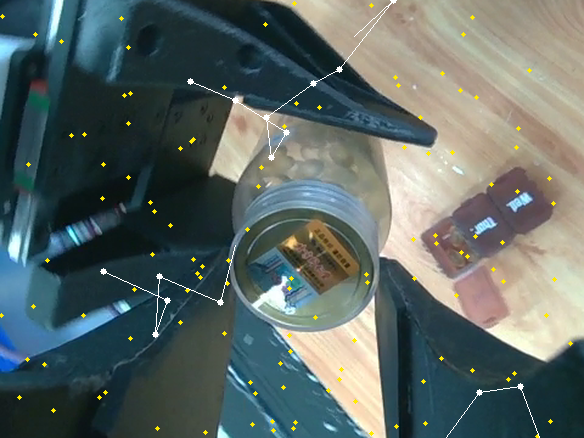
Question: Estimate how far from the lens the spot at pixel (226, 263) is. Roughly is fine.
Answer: 139 mm

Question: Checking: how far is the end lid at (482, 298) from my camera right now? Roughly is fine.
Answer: 340 mm

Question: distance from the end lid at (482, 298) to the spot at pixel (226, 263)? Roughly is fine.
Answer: 251 mm

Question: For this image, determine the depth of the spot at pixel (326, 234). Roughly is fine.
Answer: 134 mm

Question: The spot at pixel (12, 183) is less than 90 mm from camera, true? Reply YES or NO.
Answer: NO

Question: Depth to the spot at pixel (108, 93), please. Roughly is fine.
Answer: 140 mm

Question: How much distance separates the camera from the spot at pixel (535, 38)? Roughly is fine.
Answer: 336 mm

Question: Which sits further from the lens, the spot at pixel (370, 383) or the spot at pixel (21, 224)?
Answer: The spot at pixel (370, 383)

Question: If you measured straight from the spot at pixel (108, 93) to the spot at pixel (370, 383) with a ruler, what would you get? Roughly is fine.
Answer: 351 mm

